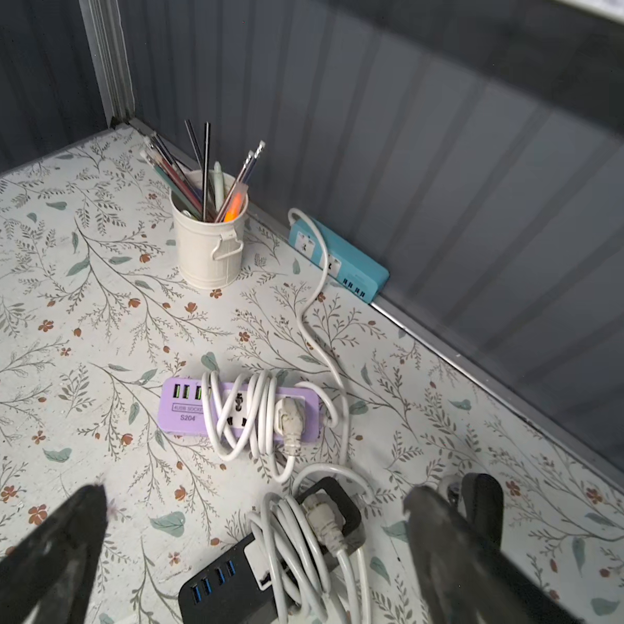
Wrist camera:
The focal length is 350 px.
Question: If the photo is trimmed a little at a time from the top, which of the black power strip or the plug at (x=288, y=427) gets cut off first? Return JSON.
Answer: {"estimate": "the plug"}

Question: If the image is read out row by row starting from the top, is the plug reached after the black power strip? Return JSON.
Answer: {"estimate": "no"}

